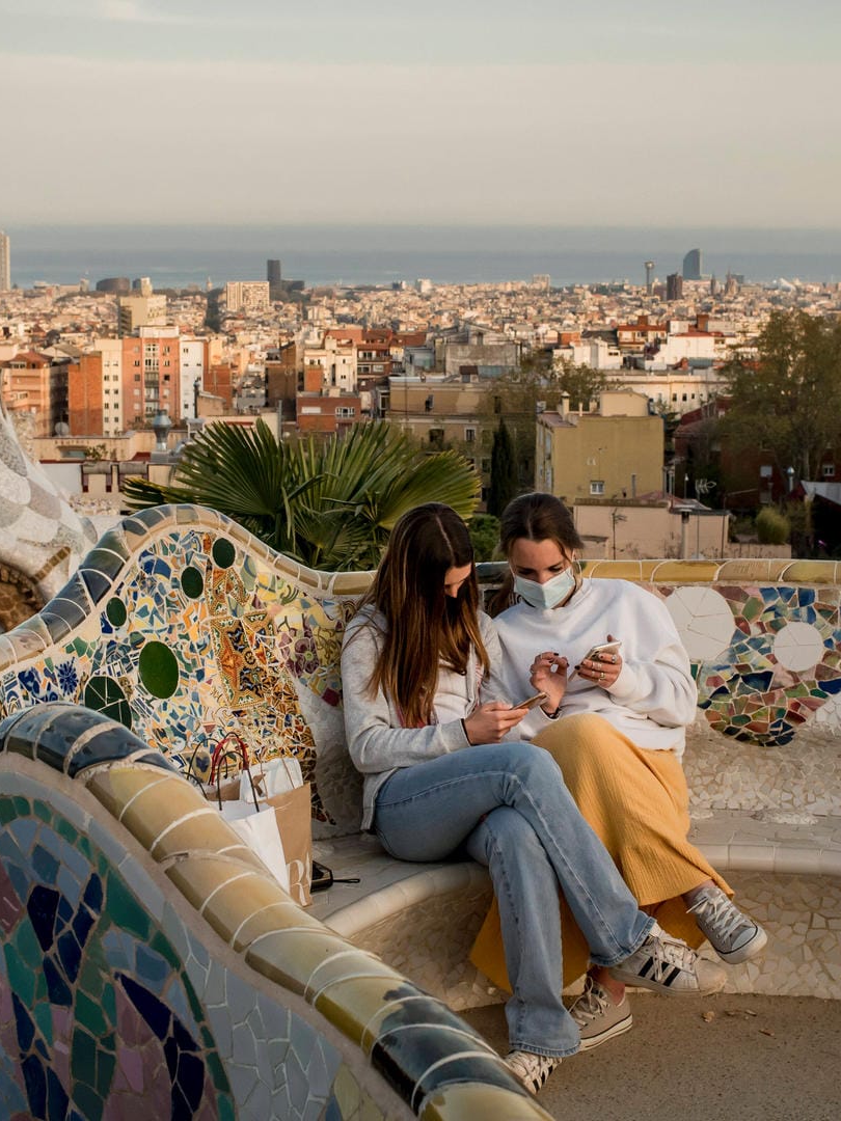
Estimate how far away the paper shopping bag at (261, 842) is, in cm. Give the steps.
Opposite edges: (217, 803), (292, 890)
Physical span ≈ 21.2 cm
Span in pixels = √((292 − 217)² + (890 − 803)²) = 115 px
Focal length ≈ 2080 px
Depth = focal length × physical span / span in pixels = 2080 × 21.2 / 115 = 383.4 cm
